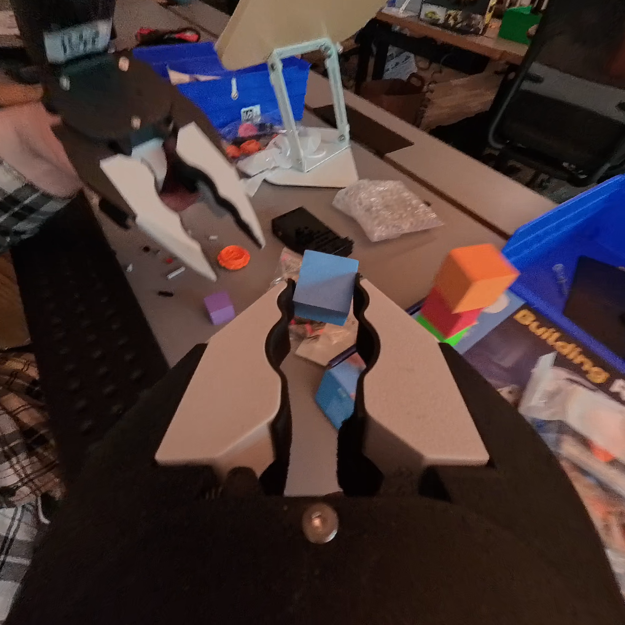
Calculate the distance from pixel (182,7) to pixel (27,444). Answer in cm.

It comes to 161.4 cm.

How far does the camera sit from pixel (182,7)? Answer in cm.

The depth is 120.8 cm.

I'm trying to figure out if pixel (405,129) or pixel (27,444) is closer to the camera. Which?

It looks like pixel (27,444) is nearer.

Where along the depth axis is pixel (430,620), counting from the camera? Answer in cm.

Roughly 4.0 cm from the viewpoint.

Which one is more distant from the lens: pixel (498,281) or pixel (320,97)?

Pixel (320,97), by depth.

